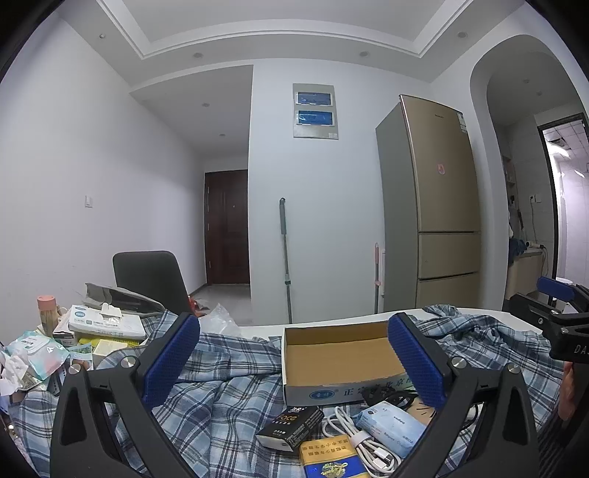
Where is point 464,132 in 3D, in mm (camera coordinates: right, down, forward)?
(1107, -755, 1015)

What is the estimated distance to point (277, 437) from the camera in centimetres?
16.3

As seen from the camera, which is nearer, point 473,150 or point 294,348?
point 294,348

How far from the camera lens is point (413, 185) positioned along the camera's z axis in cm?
107.5

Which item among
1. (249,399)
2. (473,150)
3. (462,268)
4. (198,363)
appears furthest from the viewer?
(473,150)

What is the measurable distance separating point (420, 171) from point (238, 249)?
3.532m

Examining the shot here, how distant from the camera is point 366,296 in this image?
5.081 ft

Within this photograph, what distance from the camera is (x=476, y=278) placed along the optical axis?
108.4 centimetres

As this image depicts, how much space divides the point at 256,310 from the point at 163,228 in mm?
1861

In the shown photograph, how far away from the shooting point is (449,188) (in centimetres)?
103.2

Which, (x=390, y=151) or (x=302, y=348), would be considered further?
(x=390, y=151)

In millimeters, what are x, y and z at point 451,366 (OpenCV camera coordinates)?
(59, 44, 61)

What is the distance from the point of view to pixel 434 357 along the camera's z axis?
6.9 centimetres

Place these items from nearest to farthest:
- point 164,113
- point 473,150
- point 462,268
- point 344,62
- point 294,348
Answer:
point 294,348, point 462,268, point 473,150, point 344,62, point 164,113

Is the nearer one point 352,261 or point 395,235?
point 395,235

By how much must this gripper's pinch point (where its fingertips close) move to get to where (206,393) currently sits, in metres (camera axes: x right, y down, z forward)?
(-0.117, 0.158, 0.108)

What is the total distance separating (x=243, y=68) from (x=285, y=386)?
85.61 inches

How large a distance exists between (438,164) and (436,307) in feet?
2.901

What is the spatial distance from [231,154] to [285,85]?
2.797 metres

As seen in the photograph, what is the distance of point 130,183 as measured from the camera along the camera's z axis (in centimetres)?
175.4

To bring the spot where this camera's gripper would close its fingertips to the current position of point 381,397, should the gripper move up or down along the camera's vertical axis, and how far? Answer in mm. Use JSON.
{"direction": "down", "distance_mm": 151}

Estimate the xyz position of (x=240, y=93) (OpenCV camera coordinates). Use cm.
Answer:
(-55.8, -161.5, 191.8)

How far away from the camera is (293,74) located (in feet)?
4.738

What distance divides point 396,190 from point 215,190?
3586mm

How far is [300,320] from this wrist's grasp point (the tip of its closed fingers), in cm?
147.1

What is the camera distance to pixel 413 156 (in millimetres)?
1030

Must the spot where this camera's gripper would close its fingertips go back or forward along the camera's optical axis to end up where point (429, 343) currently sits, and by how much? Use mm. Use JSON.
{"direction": "back", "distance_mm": 53}
